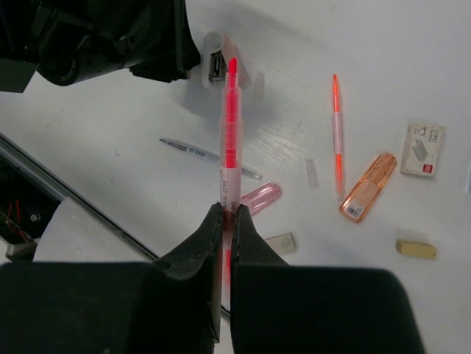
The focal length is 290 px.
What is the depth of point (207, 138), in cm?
37.5
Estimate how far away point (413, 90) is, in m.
0.317
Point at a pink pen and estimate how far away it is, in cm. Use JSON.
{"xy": [231, 122], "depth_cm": 12.4}
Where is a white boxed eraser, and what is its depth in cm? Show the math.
Position in the image: (424, 138)
Opposite edges: (416, 174), (427, 124)
Size in pixels = √((427 - 416)² + (174 - 124)²) = 51 px
Real size ≈ 5.3 cm
Distance = focal length × real size / size in pixels = 290 × 5.3 / 51 = 30.1 cm
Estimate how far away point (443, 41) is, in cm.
31.1
